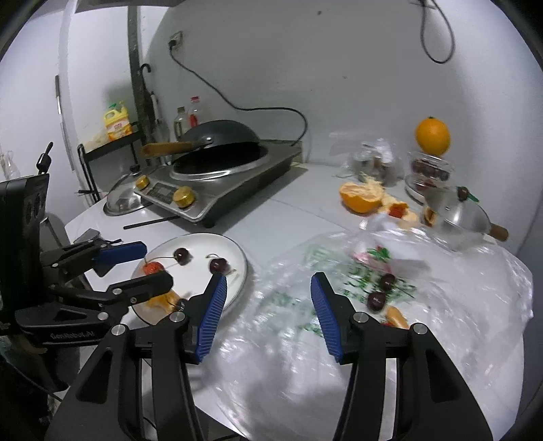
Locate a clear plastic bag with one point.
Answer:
(458, 271)

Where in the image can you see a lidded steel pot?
(456, 217)

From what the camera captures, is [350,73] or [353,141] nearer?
[350,73]

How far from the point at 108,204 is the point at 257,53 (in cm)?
73.2

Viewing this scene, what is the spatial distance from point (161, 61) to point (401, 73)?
1.068 meters

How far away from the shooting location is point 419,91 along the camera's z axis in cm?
38.5

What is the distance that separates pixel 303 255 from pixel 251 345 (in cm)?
13.1

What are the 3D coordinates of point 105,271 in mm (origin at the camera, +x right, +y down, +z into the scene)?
(-324, 98, 311)

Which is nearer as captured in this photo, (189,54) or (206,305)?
(206,305)

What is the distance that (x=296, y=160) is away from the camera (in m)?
0.705

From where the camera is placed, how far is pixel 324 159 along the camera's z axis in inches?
26.21

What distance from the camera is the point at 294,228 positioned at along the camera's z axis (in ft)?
1.295

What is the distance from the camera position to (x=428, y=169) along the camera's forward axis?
0.389 metres

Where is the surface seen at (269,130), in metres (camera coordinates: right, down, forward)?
(0.001, -0.331, 0.704)

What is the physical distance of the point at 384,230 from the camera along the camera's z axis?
226 mm

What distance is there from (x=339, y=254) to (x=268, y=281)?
0.324 feet

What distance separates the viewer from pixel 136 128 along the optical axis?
903 millimetres

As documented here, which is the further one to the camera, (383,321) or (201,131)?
(201,131)

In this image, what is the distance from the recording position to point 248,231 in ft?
1.311
